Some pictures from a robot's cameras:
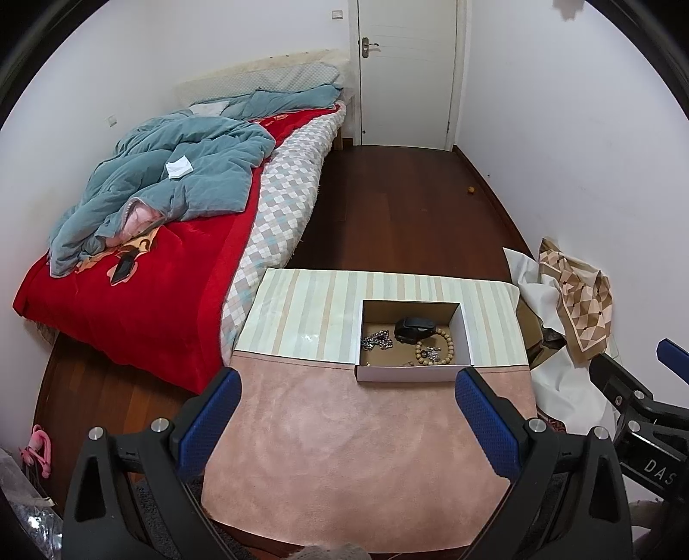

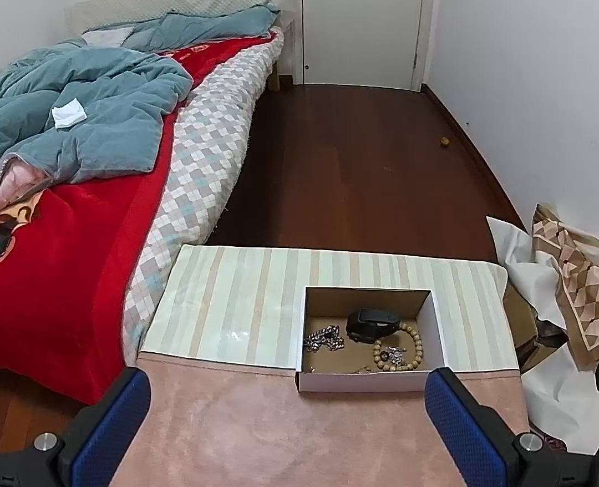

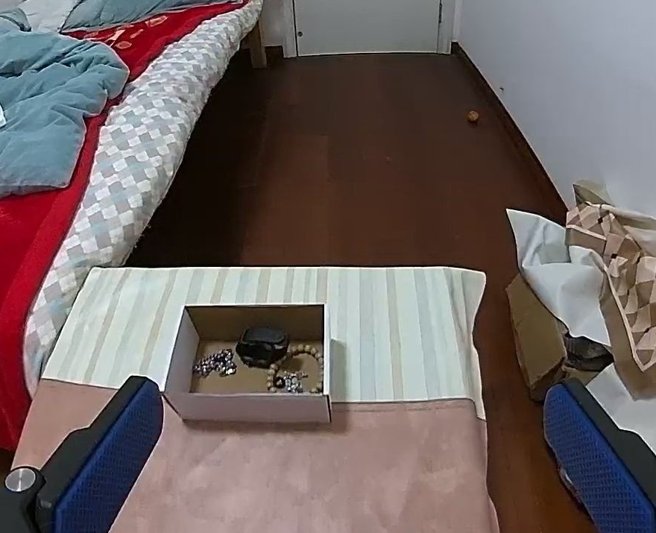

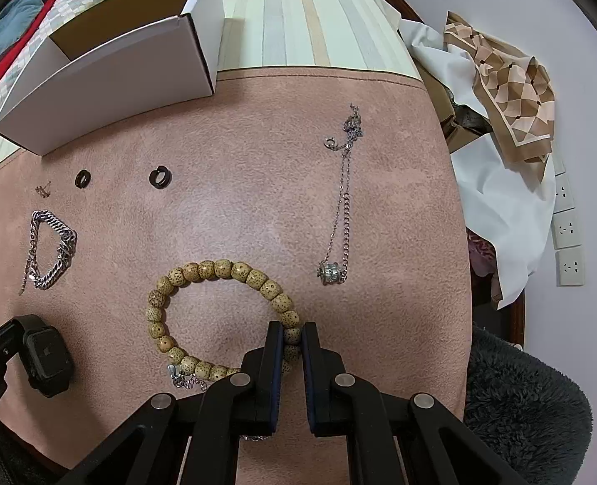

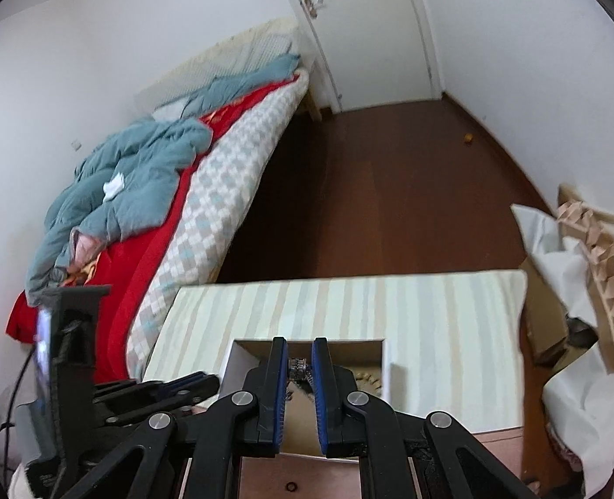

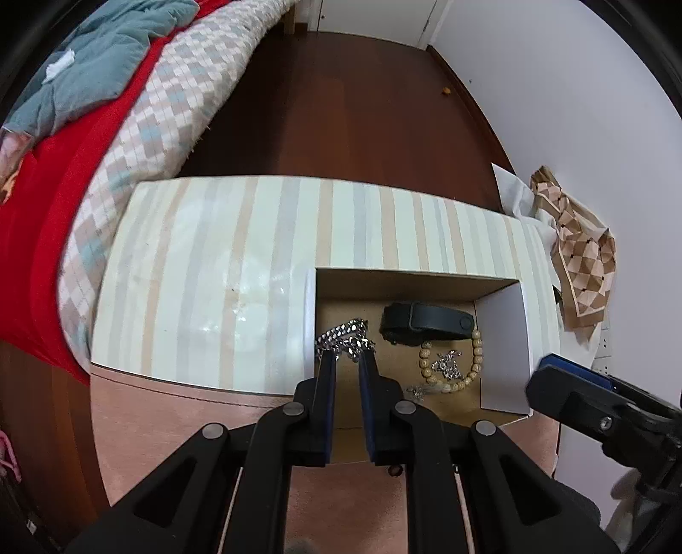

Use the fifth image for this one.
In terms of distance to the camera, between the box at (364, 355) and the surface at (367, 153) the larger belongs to the surface at (367, 153).
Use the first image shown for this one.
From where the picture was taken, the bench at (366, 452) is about 35.5 cm away.
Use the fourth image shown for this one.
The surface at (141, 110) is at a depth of 14.4 cm.
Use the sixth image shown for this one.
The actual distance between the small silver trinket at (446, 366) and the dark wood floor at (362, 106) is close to 116.7 cm.
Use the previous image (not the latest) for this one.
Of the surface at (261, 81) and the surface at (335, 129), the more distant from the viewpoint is the surface at (335, 129).
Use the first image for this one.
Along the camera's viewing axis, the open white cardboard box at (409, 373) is 38.8 cm out.
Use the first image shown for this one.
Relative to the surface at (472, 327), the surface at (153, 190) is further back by 15.0 cm.
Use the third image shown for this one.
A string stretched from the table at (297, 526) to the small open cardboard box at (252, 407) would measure 14.0 cm.
